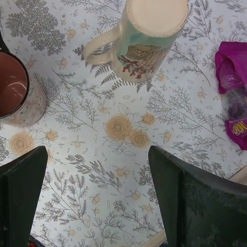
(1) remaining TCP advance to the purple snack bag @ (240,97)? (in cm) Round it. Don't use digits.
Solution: fifteen centimetres
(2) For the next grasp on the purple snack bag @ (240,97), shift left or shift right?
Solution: right
